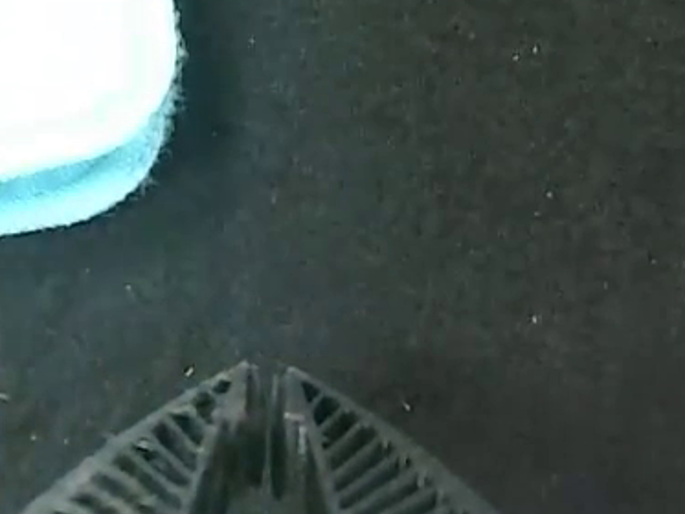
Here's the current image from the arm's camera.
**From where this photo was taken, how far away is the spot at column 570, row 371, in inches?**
6.4 in

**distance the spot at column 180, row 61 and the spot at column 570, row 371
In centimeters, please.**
10.1 cm

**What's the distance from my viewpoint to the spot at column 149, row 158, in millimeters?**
165 mm

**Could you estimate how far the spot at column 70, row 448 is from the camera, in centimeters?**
15.2 cm

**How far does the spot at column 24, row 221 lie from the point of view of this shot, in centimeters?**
16.2 cm

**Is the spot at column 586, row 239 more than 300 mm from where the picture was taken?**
No

